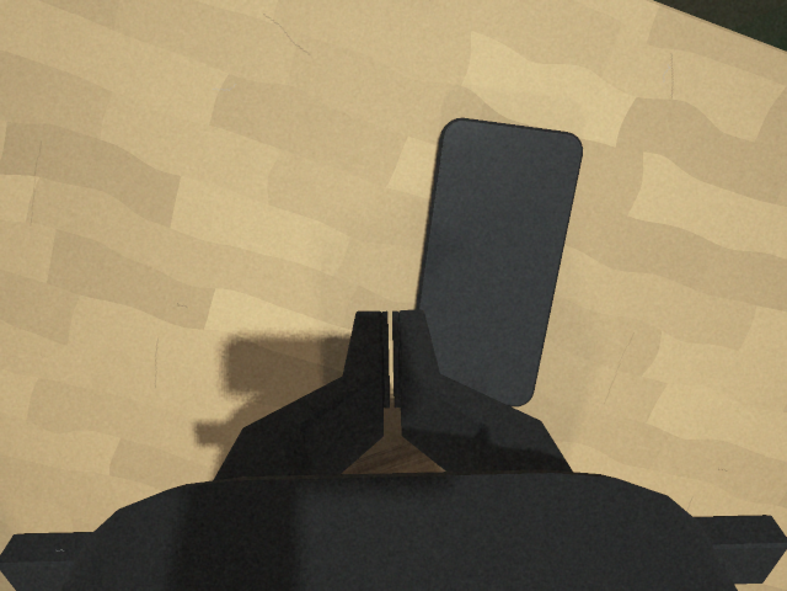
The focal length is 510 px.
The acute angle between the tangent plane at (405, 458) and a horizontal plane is 90 deg.
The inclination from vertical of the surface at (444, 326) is 90 deg.
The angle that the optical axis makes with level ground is 76 deg.
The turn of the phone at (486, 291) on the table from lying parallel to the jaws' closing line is 82 deg.
